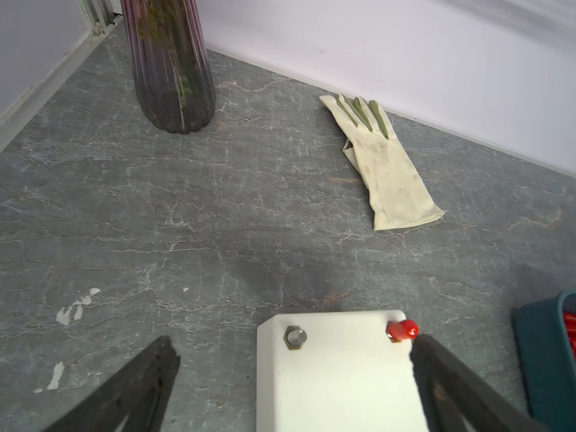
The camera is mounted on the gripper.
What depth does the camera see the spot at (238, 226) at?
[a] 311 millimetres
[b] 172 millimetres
[a] 311 millimetres
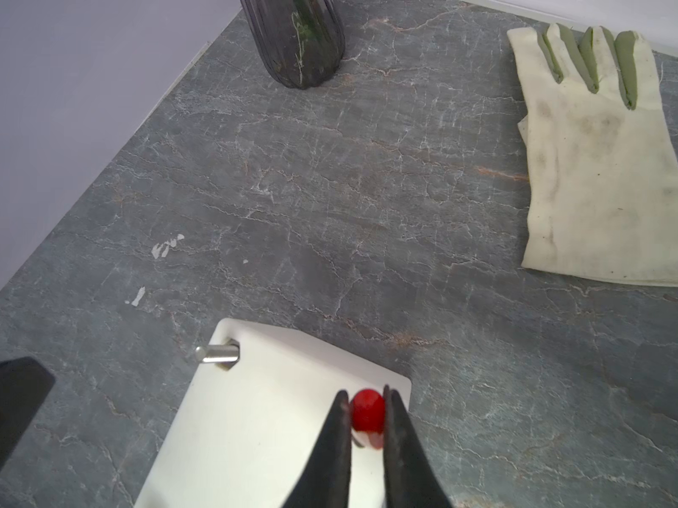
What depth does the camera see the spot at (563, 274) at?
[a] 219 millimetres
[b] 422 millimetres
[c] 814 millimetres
[a] 219 millimetres
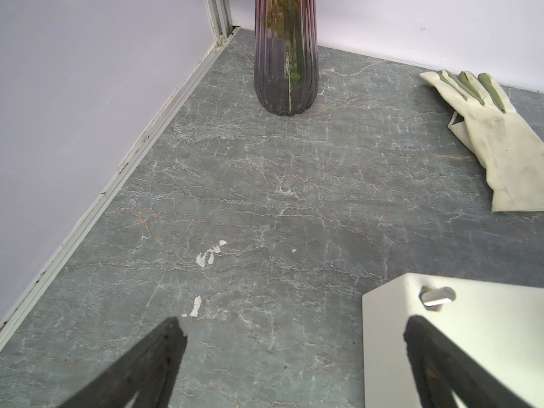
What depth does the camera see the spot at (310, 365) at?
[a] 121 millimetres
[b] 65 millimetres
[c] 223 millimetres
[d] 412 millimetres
[c] 223 millimetres
